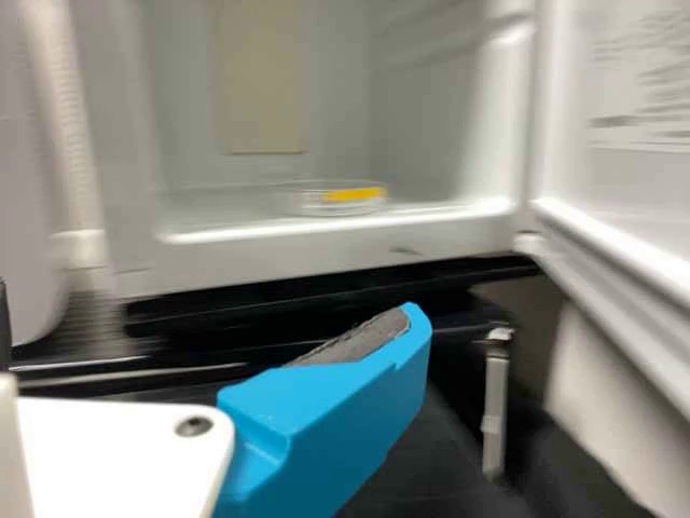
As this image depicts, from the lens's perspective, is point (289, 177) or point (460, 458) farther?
point (289, 177)

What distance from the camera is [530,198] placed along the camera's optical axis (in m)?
0.39

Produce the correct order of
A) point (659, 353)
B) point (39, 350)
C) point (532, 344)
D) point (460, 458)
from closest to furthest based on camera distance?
point (659, 353)
point (460, 458)
point (39, 350)
point (532, 344)

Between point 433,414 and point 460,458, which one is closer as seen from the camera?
point 460,458

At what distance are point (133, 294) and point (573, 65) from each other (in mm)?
300

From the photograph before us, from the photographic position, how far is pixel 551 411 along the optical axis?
458 millimetres

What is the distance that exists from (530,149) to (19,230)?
0.36 meters

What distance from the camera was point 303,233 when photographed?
0.33 m

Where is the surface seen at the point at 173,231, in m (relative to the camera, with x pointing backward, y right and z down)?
(-0.302, -0.106, -0.017)

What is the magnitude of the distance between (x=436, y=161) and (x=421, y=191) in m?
0.04

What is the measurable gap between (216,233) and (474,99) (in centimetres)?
25.1

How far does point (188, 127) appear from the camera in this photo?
0.54 m

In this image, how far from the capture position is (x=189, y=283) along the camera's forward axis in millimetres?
304

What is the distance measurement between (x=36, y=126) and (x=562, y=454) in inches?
17.13

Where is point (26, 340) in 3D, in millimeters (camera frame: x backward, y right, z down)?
(-315, -205, 53)

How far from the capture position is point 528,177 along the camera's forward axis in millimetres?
387

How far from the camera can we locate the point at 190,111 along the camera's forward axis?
53.7cm

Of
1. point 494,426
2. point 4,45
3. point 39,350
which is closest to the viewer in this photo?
point 4,45

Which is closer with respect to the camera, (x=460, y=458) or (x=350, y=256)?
(x=460, y=458)

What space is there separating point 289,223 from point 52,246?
0.496 feet

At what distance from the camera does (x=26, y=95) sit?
28.3 cm

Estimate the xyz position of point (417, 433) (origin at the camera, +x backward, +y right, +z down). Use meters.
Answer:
(-0.224, 0.034, 0.081)

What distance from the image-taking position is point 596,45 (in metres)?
0.25
